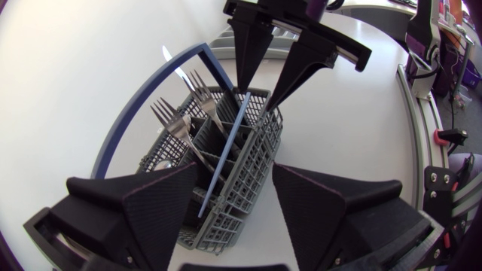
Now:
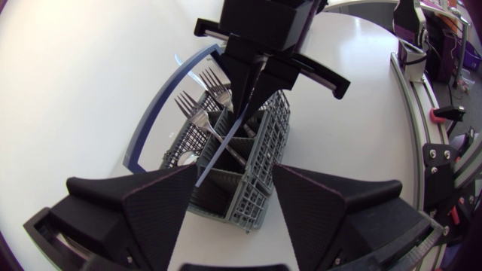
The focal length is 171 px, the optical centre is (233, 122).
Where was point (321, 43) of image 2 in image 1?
hidden
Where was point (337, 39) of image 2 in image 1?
hidden
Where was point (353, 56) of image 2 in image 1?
hidden
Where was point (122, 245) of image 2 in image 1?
on the gripper
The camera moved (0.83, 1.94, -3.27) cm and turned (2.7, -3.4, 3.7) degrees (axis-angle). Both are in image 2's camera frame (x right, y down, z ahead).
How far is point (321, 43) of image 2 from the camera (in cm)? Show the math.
Match in image 1: hidden, so can't triangulate
Depth ≈ 47.7 cm
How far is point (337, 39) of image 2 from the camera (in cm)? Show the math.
Match in image 1: hidden, so can't triangulate
Depth ≈ 45.4 cm
